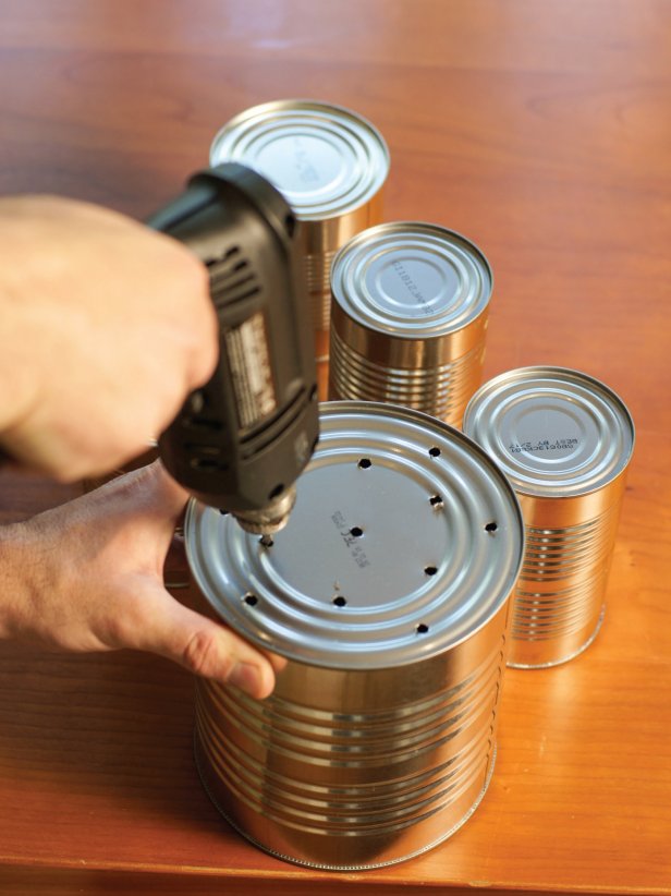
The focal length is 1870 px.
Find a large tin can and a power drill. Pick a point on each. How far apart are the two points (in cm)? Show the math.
Large tin can: at (365, 644), depth ≈ 86.6 cm
Power drill: at (255, 350), depth ≈ 77.9 cm
Offset across the image ≈ 14.0 cm
Depth offset = 86.6 - 77.9 = 8.7 cm
Distance = √(offset across the image² + depth offset²) = √(14.0² + 8.7²) = 16.5 cm
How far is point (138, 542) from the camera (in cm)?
94.0
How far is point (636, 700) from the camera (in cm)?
105.8
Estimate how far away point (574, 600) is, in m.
1.036
